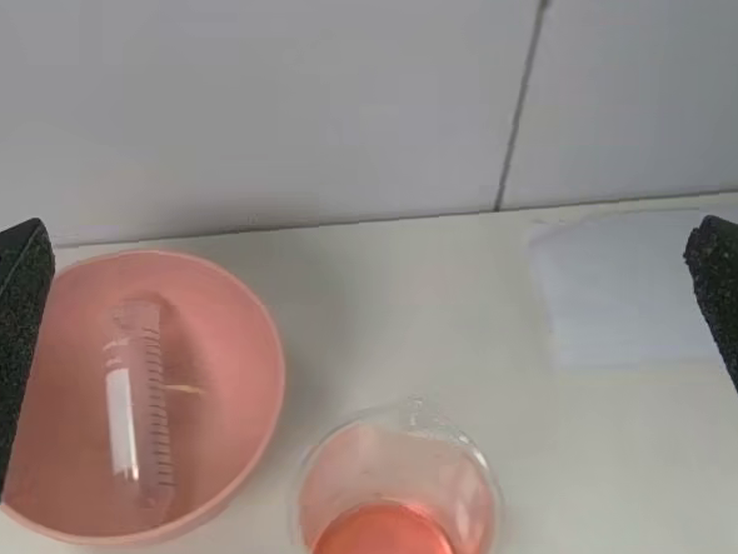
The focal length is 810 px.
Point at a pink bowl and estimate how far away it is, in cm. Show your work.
Location: (222, 339)
Endpoints: (118, 544), (187, 255)
Apparent span = √((187 - 118)² + (544 - 255)²) = 297 px
Physical span ≈ 14.6 cm
Depth = focal length · physical span / apparent span = 810 · 14.6 / 297 = 39.8 cm
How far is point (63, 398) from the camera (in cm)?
42.9
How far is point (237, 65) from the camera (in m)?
0.404
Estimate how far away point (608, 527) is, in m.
0.402
